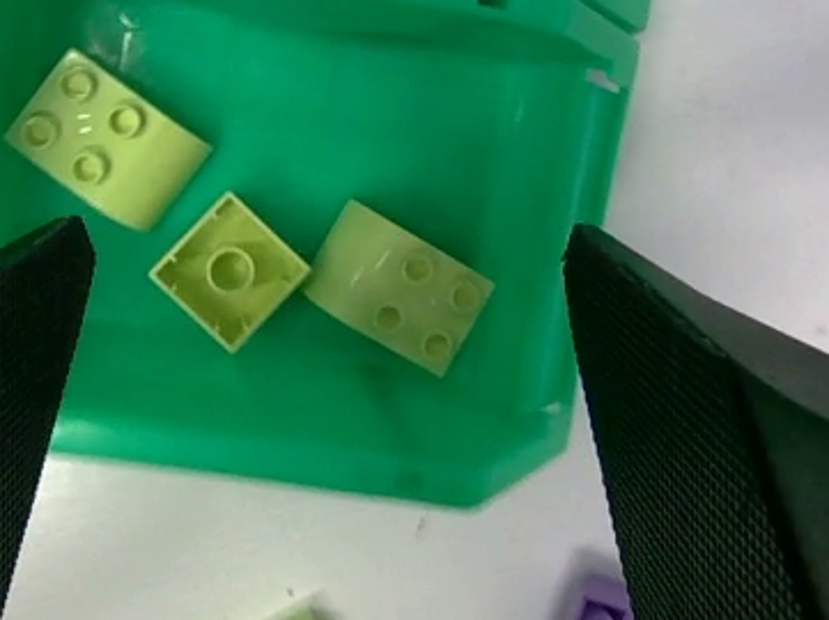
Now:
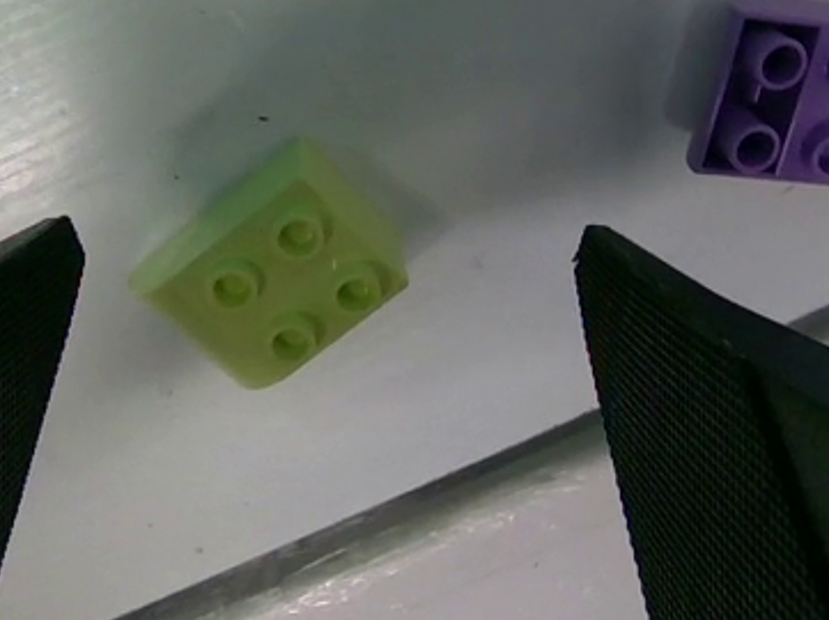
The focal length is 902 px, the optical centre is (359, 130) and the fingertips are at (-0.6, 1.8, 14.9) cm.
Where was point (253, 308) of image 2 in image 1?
out of view
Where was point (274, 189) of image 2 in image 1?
out of view
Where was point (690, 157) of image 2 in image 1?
out of view
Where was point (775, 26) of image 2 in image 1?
[602, 606]
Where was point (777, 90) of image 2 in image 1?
out of view
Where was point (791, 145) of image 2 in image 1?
out of view
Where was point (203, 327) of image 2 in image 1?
out of view
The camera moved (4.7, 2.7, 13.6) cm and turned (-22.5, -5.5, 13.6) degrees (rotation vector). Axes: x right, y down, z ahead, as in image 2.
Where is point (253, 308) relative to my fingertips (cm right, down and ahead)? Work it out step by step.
In image 1: out of view, so can't triangulate
Estimated depth ≈ 16.9 cm
Right of the camera = (x - centre x) × depth / focal length = (253 - 359) × 16.9 / 902 = -2.0 cm
Down from the camera = (y - centre y) × depth / focal length = (308 - 130) × 16.9 / 902 = 3.3 cm
From the fingertips = (right, down, depth) - fingertips = (-2.0, 3.3, 16.9) - (-0.6, 1.8, 14.9) = (-1.4, 1.5, 2.0) cm
Between the fingers? no
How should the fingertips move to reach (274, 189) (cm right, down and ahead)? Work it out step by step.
In image 1: out of view, so can't triangulate
Estimated depth ≈ 16.5 cm
Right of the camera = (x - centre x) × depth / focal length = (274 - 359) × 16.5 / 902 = -1.6 cm
Down from the camera = (y - centre y) × depth / focal length = (189 - 130) × 16.5 / 902 = 1.1 cm
From the fingertips = (right, down, depth) - fingertips = (-1.6, 1.1, 16.5) - (-0.6, 1.8, 14.9) = (-1.0, -0.7, 1.6) cm
Between the fingers? no
